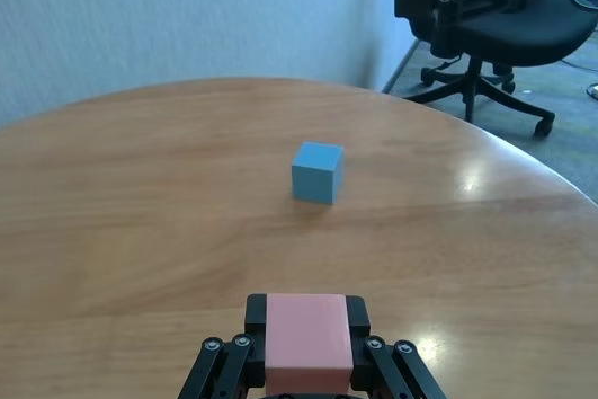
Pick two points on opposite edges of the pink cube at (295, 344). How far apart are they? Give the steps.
Real size ≈ 2.7 cm
Edges: (266, 344), (350, 344)
Size in pixels = 350 - 266 = 84 px
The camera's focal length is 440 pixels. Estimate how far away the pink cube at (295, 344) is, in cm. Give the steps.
Depth = focal length · real size / size in pixels = 440 · 2.7 / 84 = 14.1 cm
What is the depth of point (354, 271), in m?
0.267
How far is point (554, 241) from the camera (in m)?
0.274
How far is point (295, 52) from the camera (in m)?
1.056
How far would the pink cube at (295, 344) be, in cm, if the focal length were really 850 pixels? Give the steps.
Depth = focal length · real size / size in pixels = 850 · 2.7 / 84 = 27.3 cm
